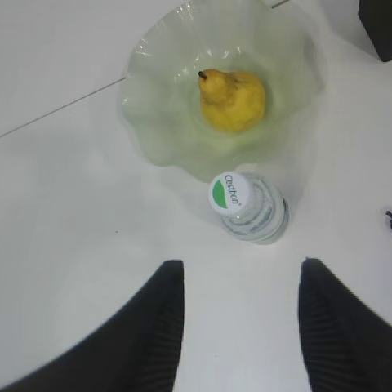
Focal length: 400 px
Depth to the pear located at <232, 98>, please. Approximately 41.7 centimetres.
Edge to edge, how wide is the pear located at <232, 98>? Approximately 7.0 centimetres.
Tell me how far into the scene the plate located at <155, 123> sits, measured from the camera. Approximately 47.1 centimetres.
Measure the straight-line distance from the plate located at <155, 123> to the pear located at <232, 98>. Approximately 10.6 centimetres.
